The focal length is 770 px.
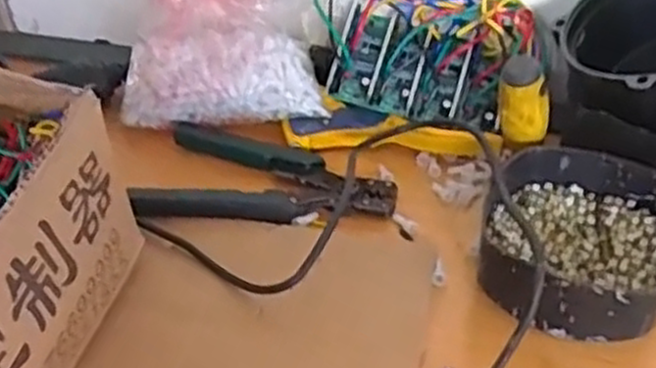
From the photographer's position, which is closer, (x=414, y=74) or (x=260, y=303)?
(x=260, y=303)

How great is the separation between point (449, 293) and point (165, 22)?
313 mm

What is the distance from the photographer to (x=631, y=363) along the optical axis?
44.7cm

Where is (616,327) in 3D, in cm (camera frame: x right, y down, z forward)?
(16.1, 8.1, 43.8)

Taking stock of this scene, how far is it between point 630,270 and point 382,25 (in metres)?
0.277

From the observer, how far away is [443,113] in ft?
1.980

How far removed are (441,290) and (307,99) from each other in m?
0.196

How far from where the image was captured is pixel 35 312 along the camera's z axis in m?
0.373

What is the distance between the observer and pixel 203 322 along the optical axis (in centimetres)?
46.9

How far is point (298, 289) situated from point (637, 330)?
197 millimetres

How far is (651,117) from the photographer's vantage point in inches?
19.45

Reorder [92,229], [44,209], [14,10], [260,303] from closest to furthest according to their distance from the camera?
[44,209], [92,229], [260,303], [14,10]

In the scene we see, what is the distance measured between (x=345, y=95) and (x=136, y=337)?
0.260 metres

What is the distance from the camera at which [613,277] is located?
1.529 feet

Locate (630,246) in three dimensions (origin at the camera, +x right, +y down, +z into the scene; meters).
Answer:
(0.184, 0.039, 0.483)

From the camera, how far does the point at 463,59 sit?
0.611 meters

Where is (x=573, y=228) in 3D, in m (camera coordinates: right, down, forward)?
(0.156, 0.029, 0.503)

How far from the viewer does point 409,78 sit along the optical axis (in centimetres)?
61.3

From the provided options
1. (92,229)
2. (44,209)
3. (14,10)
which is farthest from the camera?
(14,10)

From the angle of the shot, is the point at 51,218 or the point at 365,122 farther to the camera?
the point at 365,122

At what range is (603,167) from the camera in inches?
20.44
